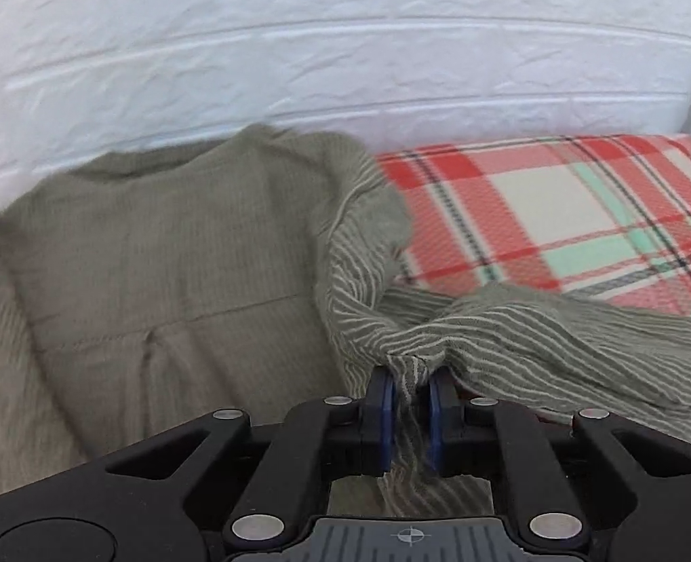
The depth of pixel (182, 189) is 321 millimetres.
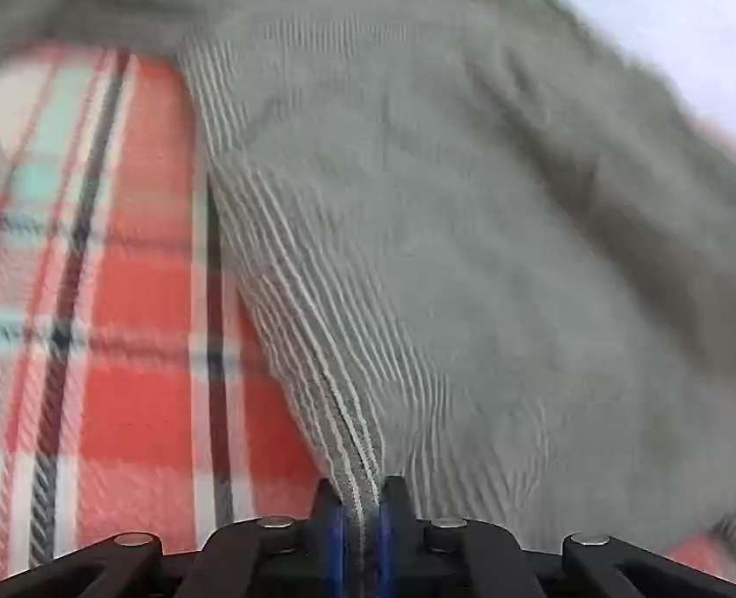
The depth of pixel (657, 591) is 80 millimetres.
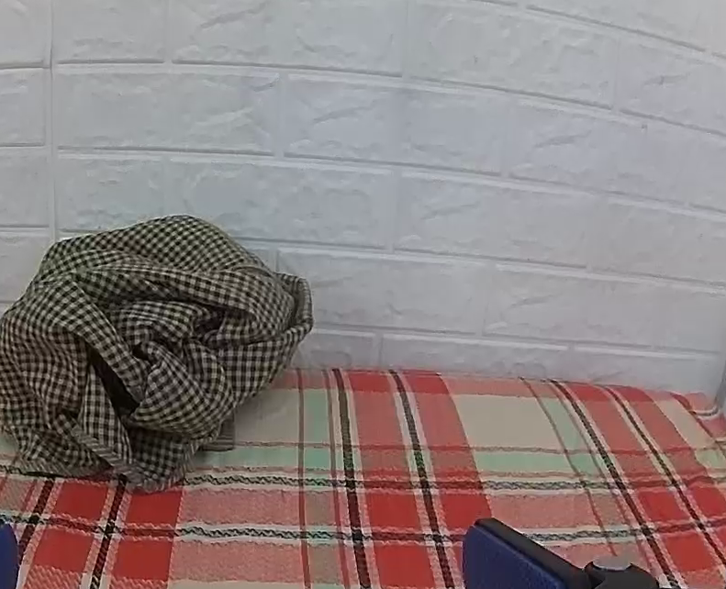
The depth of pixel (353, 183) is 583 millimetres.
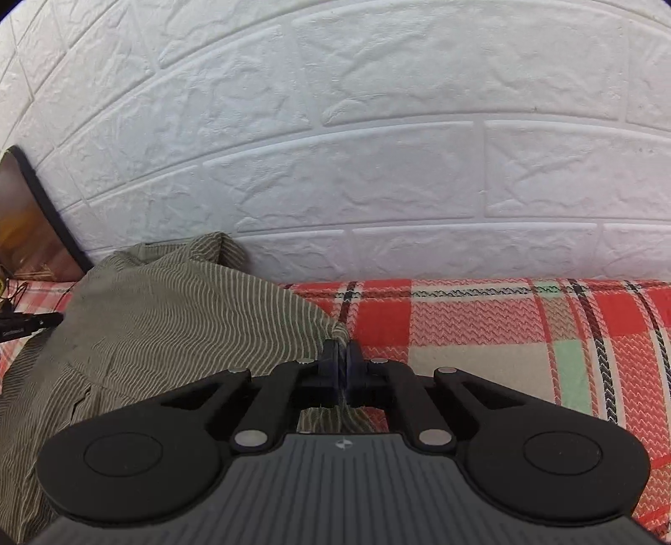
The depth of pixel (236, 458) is 51 millimetres.
